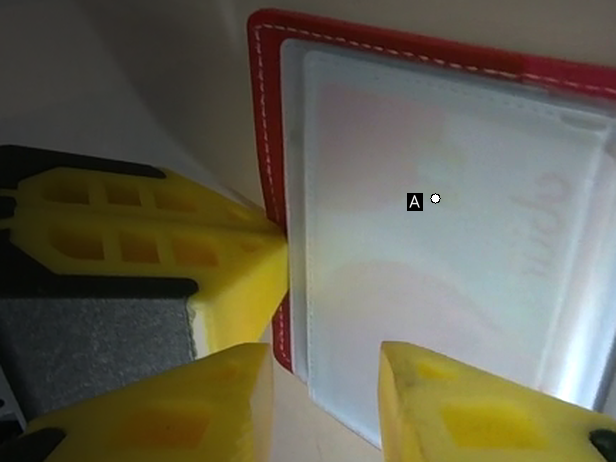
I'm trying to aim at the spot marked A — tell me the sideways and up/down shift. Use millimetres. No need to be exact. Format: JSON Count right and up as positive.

{"right_mm": 19, "up_mm": 24}

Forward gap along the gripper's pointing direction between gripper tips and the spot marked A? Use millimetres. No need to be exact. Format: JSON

{"result_mm": 17}

